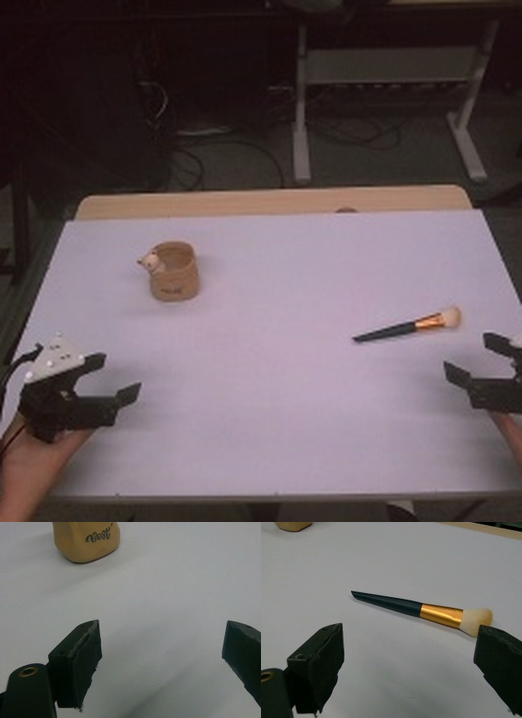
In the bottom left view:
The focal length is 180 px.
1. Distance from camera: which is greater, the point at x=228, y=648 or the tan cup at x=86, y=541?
the tan cup at x=86, y=541
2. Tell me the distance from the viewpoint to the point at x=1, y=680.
15.8 cm
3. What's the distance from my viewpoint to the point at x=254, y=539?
26.5 cm
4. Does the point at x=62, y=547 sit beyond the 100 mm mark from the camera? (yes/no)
yes
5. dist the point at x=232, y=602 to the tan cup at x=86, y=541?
18.6 cm
